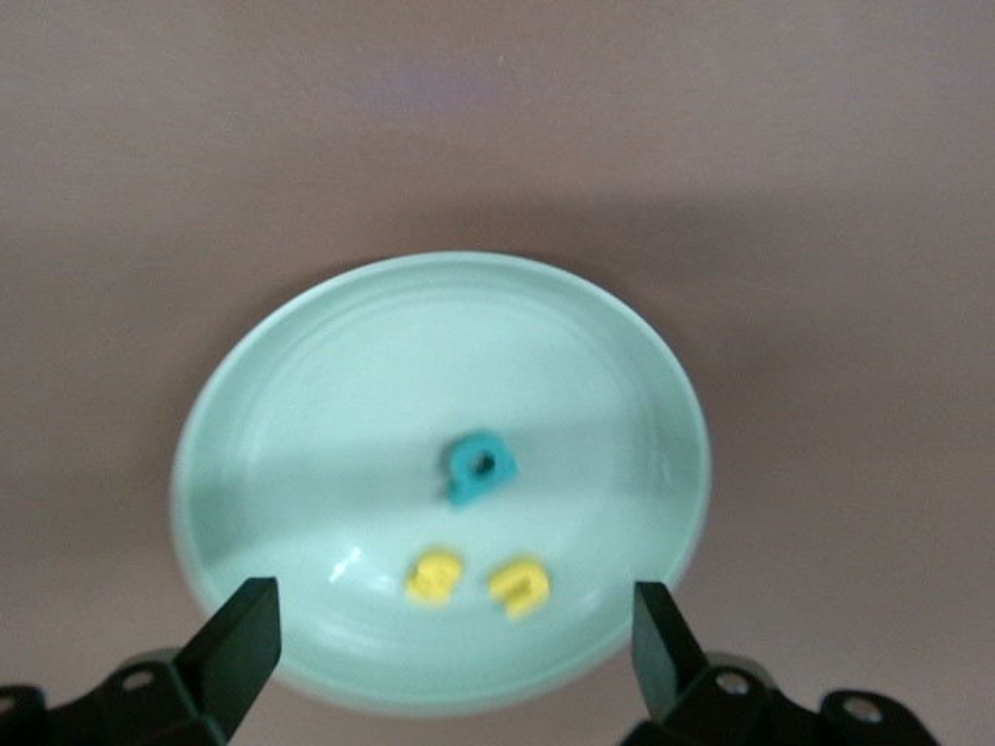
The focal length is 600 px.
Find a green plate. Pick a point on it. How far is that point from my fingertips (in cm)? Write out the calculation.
Where the fingertips would meet: pixel (461, 594), depth ≈ 16.4 cm
Green plate: pixel (297, 421), depth ≈ 22.8 cm
Ahead = object depth - fingertip depth = 22.8 - 16.4 = 6.4 cm
Right of the fingertips ≈ -6.6 cm
Down from the fingertips ≈ -4.2 cm
Total distance = sqrt(ahead^2 + right^2 + down^2) = sqrt(6.4^2 + (-6.6)^2 + (-4.2)^2) = 10.1 cm
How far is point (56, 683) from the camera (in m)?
0.262
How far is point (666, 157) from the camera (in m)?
0.215
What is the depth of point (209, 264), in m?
0.207
